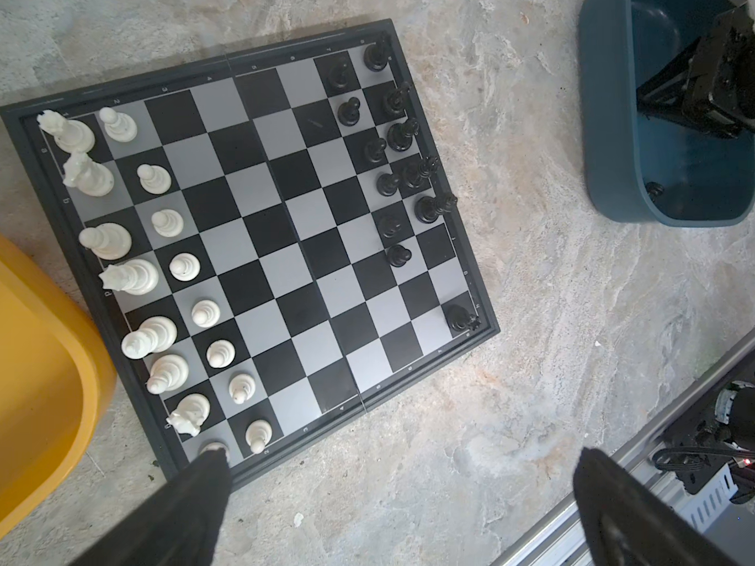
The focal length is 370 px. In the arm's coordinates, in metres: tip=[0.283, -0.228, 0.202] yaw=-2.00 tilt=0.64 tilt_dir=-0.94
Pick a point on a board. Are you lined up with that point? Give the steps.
Board: at (334, 325)
Going straight down, the gripper lands at: (311, 356)
Gap right in the image ≈ 0.015 m
Gap up in the image ≈ 0.019 m
Image right, in the arm's axes = (cos(yaw), sin(yaw)) = (cos(-2.00), sin(-2.00)) = (-0.416, -0.909)
Image up, in the arm's axes = (-sin(yaw), cos(yaw)) = (0.909, -0.416)
Move = gap right × image right + gap up × image up = 0.015 × (-0.416, -0.909) + 0.019 × (0.909, -0.416) = (0.011, -0.022) m
Goal = tip + move = (0.283, -0.228) + (0.011, -0.022) = (0.294, -0.250) m
Length of the move = √(0.011² + (-0.022)²) = 0.025 m
Lined up (within 0.02 m)? 0.025 ≥ 0.02, so no
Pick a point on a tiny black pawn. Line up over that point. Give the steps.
Tiny black pawn: at (349, 112)
Going straight down, the gripper lands at: (311, 356)
Gap right in the image ≈ 0.021 m
Gap up in the image ≈ 0.160 m
Image right, in the arm's axes = (cos(yaw), sin(yaw)) = (cos(-2.00), sin(-2.00)) = (-0.416, -0.909)
Image up, in the arm's axes = (-sin(yaw), cos(yaw)) = (0.909, -0.416)
Move = gap right × image right + gap up × image up = 0.021 × (-0.416, -0.909) + 0.160 × (0.909, -0.416) = (0.137, -0.086) m
Goal = tip + move = (0.283, -0.228) + (0.137, -0.086) = (0.420, -0.314) m
Length of the move = √(0.137² + (-0.086)²) = 0.162 m
Lined up to begin with (within 0.02 m)? 0.162 ≥ 0.02, so no
